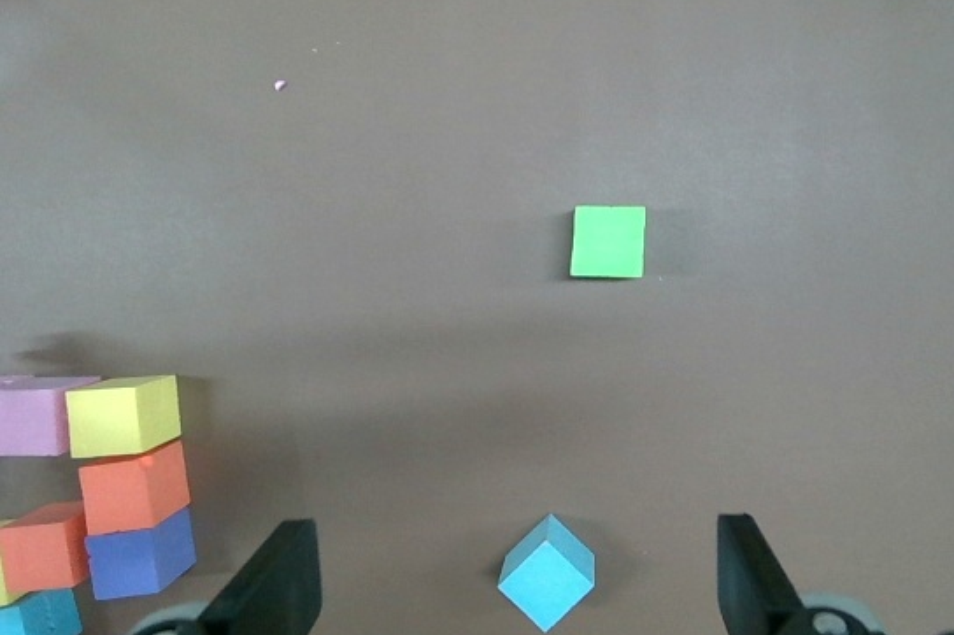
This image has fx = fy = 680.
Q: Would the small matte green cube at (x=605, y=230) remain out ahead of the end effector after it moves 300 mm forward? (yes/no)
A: Yes.
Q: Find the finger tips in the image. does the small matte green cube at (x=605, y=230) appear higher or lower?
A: Higher.
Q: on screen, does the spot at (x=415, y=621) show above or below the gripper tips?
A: Below.
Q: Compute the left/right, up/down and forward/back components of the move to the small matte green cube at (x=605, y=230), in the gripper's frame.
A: Right: 48 mm, then up: 52 mm, then forward: 407 mm.
